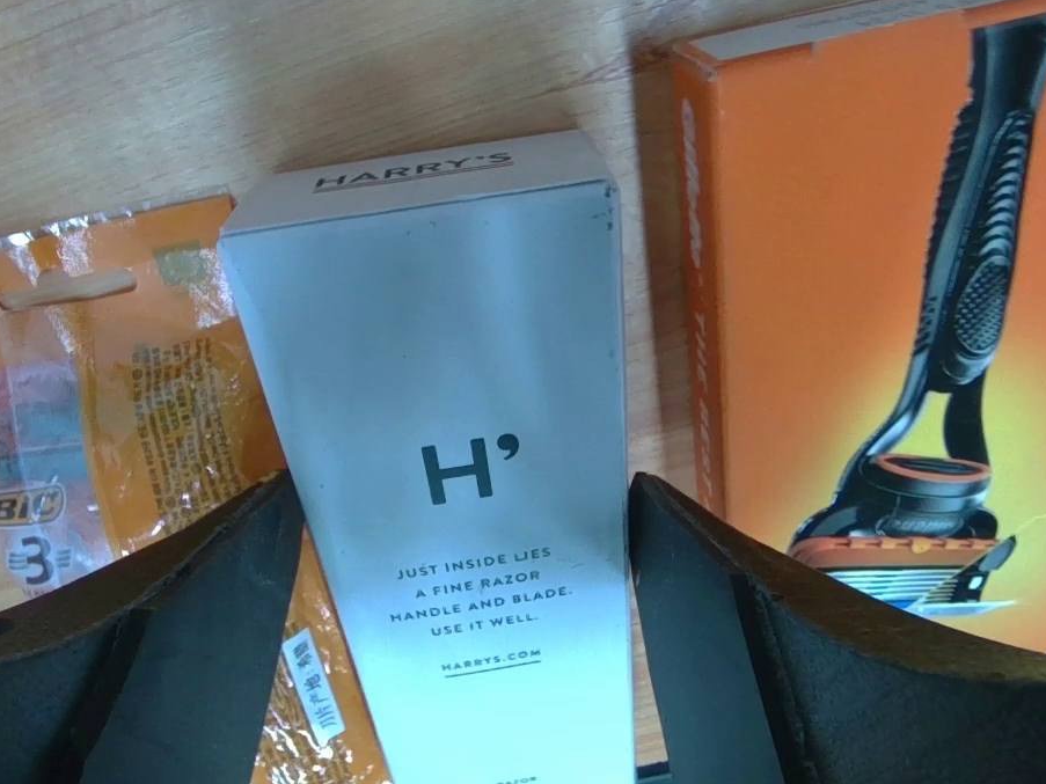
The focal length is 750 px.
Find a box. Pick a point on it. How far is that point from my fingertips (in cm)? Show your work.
Where the fingertips would meet: at (464, 490), depth ≈ 14.9 cm
Box: at (424, 266), depth ≈ 10.5 cm
Forward = object depth - fingertip depth = 10.5 - 14.9 = -4.4 cm
Right of the fingertips ≈ -0.5 cm
Down from the fingertips ≈ -3.7 cm
Straight-line distance = √(forward² + right² + down²) = √((-4.4)² + (-0.5)² + (-3.7)²) = 5.8 cm
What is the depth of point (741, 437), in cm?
13.8
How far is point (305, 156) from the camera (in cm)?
13.2
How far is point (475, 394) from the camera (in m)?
0.116
